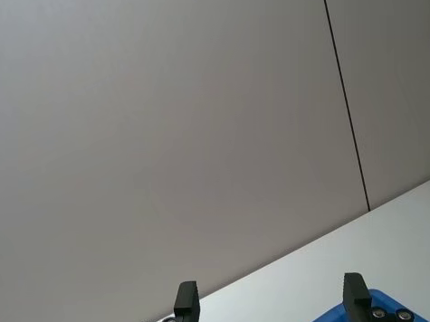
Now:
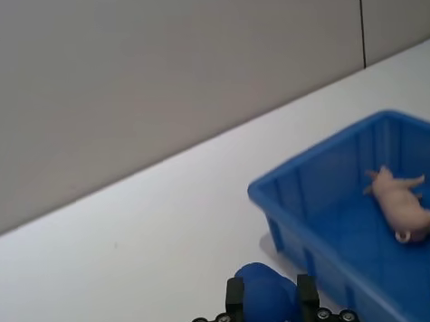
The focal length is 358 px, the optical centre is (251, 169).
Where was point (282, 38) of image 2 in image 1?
[286, 193]
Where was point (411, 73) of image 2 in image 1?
[411, 222]
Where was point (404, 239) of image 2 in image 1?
out of view
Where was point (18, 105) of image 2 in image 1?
[49, 272]
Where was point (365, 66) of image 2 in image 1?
[369, 209]
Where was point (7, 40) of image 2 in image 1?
[47, 221]
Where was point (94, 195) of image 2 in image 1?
out of view
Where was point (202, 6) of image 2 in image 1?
[211, 176]
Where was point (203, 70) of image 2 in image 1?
[213, 228]
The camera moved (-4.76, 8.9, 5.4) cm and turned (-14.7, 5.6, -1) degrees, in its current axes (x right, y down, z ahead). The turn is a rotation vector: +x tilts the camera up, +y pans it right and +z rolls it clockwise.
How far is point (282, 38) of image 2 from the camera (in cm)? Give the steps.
Match in image 1: (286, 193)
Lens distortion: small
With the camera's turn undone = (286, 193) rotated by (14.7, -5.6, 1) degrees = (251, 101)
Shift in y = 101 - 38 = 63 px
Pixels from centre = 101 - 169 = -68 px
Depth = (focal length * move down - pixels from centre * move ahead) / shift = (358 * 8.9 - (-68) * 5.4) / 63 = (3186.2 - (-367.2)) / 63 = 3553.4 / 63 = 56.4 cm
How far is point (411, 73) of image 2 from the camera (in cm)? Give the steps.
Match in image 1: (411, 222)
Lens distortion: small
With the camera's turn undone = (411, 222) rotated by (14.7, -5.6, 1) degrees = (370, 132)
Shift in y = 132 - 73 = 59 px
Pixels from centre = 132 - 169 = -37 px
Depth = (focal length * move down - pixels from centre * move ahead) / shift = (358 * 8.9 - (-37) * 5.4) / 59 = (3186.2 - (-199.8)) / 59 = 3386 / 59 = 57.4 cm
